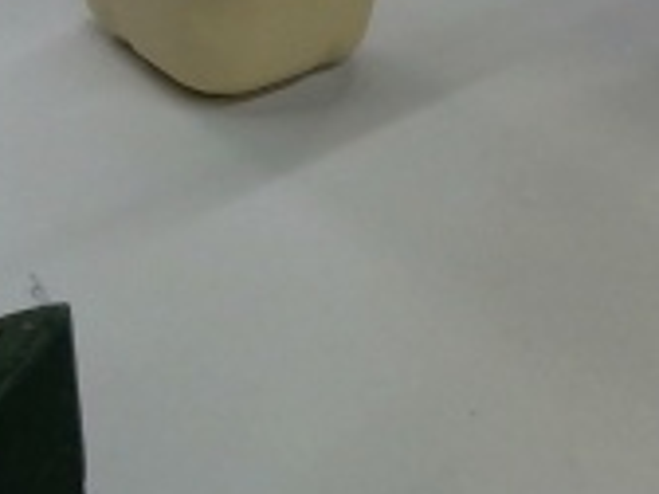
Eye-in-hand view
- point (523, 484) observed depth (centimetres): 19.6
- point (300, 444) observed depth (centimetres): 19.5
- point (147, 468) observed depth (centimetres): 18.4
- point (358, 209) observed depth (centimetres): 26.4
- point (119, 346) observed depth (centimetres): 20.8
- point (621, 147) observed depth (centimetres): 31.7
